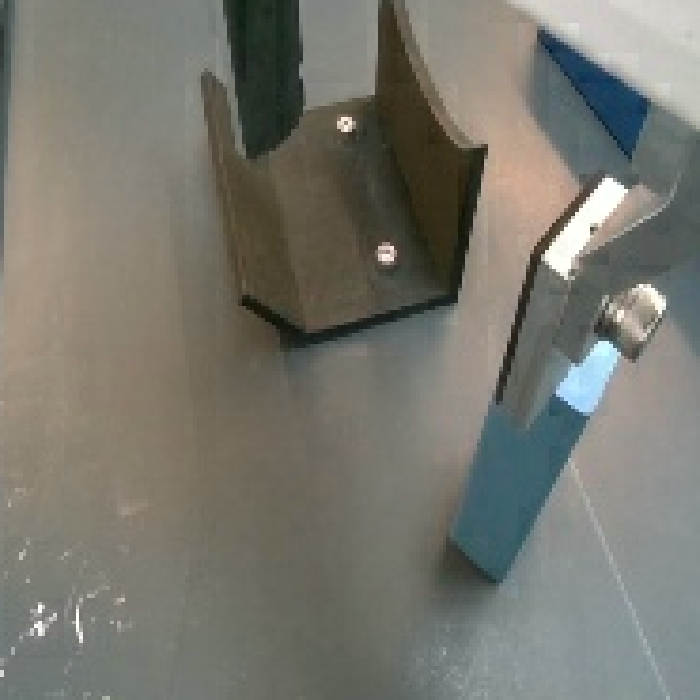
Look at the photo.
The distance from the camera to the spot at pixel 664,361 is 28 cm.
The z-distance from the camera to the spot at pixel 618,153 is 35 cm.
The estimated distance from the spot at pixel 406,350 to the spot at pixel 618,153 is 17 cm.
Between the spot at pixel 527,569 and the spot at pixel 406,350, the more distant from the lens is the spot at pixel 406,350.
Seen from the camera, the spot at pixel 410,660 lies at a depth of 22 cm.
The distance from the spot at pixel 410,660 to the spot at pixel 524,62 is 29 cm.
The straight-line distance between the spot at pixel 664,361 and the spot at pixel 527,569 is 11 cm.
